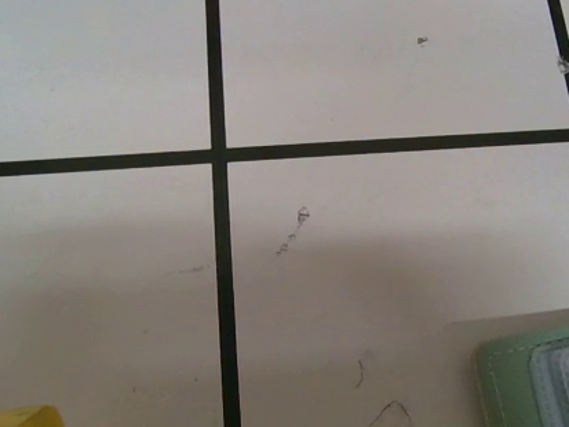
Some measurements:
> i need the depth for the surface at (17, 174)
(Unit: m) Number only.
0.142
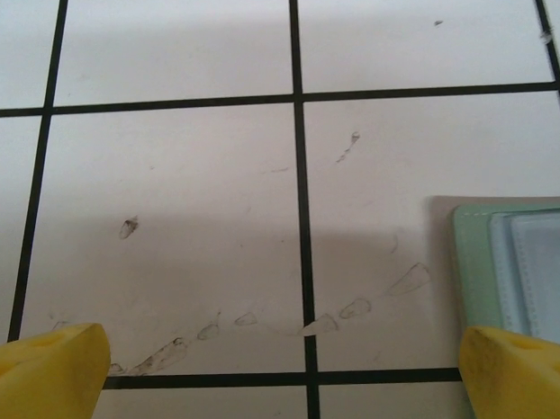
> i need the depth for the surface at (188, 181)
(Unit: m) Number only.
0.130
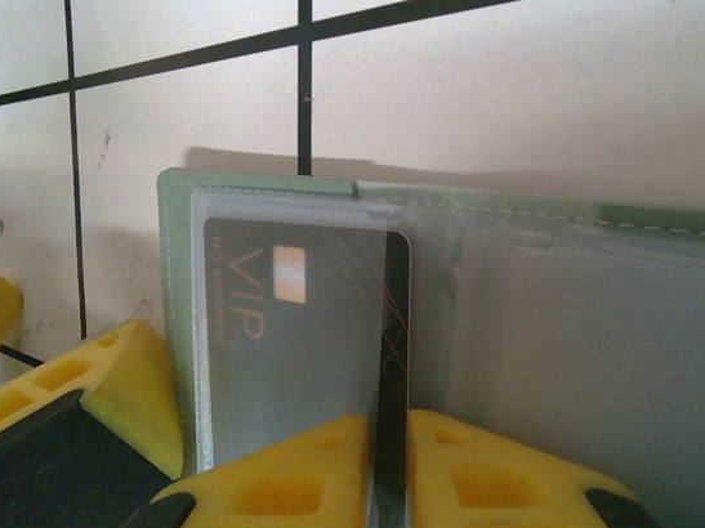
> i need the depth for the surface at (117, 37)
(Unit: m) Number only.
0.146
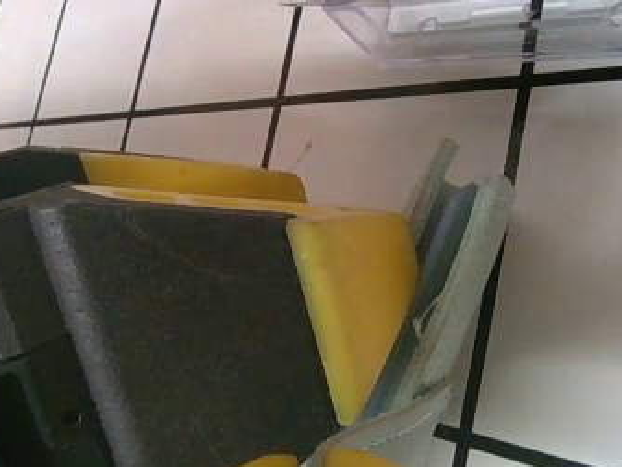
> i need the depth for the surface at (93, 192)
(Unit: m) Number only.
0.110
